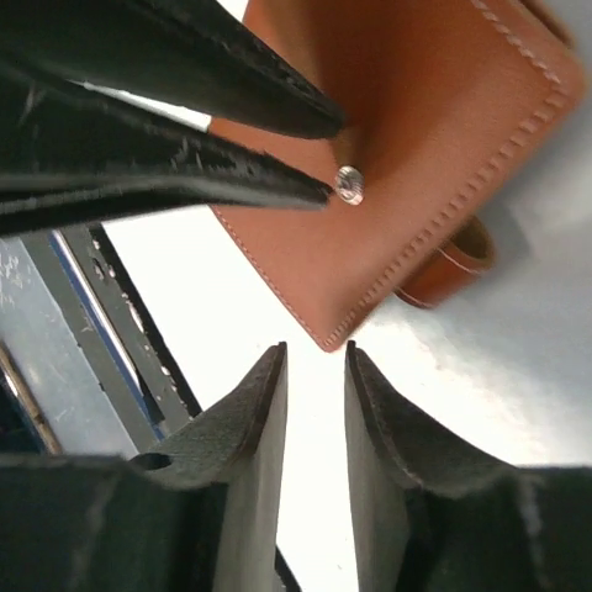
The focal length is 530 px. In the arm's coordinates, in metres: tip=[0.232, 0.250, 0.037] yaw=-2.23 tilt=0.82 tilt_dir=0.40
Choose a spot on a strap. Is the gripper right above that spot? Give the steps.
Strap: pixel (459, 262)
Where the gripper would land: (336, 342)
Gap right in the image ≈ 0.032 m
Gap up in the image ≈ 0.037 m
Image right, in the arm's axes = (cos(yaw), sin(yaw)) = (cos(-2.23), sin(-2.23)) = (-0.612, -0.790)
Image up, in the arm's axes = (-sin(yaw), cos(yaw)) = (0.790, -0.612)
Move = gap right × image right + gap up × image up = 0.032 × (-0.612, -0.790) + 0.037 × (0.790, -0.612) = (0.010, -0.048) m
Target = tip + move = (0.232, 0.250) + (0.010, -0.048) = (0.242, 0.202) m
Length of the move = √(0.010² + (-0.048)²) = 0.049 m
Lined up (within 0.02 m)? 0.049 ≥ 0.02, so no
